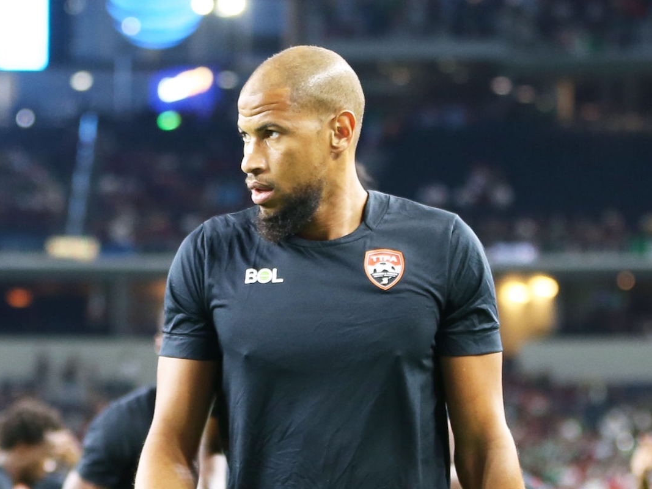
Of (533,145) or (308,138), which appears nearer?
(308,138)

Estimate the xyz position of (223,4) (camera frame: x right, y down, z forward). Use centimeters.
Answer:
(-292, -682, 6192)

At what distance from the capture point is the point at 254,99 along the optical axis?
16.0 ft

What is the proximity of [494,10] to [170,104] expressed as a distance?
36.5 ft

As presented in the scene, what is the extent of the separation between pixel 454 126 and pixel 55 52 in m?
22.9

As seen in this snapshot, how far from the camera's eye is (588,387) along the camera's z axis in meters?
49.8

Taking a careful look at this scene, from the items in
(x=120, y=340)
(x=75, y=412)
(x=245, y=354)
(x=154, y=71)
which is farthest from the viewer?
(x=154, y=71)

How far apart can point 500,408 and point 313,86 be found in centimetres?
88

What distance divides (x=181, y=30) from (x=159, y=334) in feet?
177

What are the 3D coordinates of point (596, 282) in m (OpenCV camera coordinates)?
(7.18, 1.01, 57.75)

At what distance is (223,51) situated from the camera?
206 ft

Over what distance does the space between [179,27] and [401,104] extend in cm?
694

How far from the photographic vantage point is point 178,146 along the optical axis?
60.7 metres

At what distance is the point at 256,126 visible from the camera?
16.0ft

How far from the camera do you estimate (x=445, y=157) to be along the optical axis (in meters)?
58.1

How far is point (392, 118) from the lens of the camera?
62118mm

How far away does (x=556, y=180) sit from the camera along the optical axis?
56.5 meters

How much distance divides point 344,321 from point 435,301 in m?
0.25

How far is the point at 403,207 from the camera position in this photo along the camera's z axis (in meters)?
5.30

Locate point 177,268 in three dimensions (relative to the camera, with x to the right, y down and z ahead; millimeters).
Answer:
(-344, 54, 5041)

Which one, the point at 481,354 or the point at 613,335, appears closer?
the point at 481,354

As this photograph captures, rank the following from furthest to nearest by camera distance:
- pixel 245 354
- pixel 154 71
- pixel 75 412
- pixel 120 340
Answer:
1. pixel 154 71
2. pixel 120 340
3. pixel 75 412
4. pixel 245 354

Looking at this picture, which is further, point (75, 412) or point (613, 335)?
point (613, 335)
